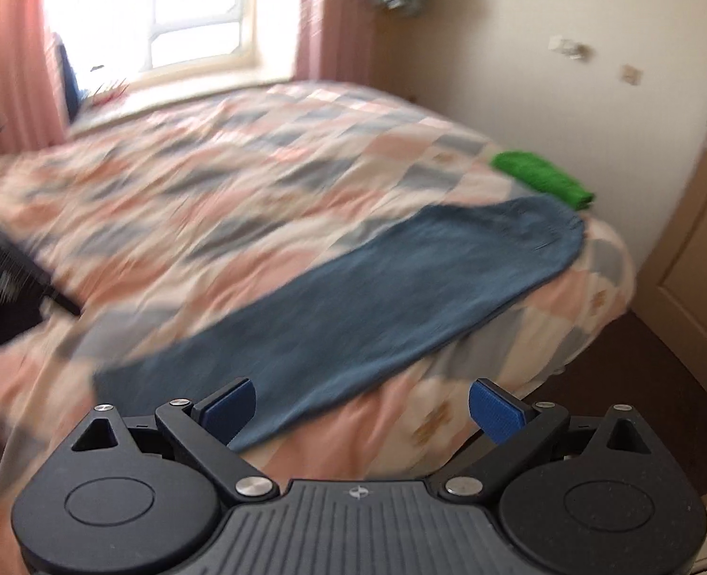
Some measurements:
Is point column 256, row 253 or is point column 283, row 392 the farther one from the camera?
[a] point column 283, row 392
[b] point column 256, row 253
b
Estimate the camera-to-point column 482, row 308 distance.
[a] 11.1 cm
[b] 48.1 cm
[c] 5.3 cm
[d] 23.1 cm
b
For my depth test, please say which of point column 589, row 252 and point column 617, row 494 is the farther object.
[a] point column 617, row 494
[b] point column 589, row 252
b
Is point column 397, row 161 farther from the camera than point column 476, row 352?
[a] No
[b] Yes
b
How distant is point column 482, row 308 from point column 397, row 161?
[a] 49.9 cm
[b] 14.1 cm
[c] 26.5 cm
a
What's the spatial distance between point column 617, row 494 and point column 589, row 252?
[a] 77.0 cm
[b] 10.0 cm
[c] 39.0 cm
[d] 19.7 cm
a
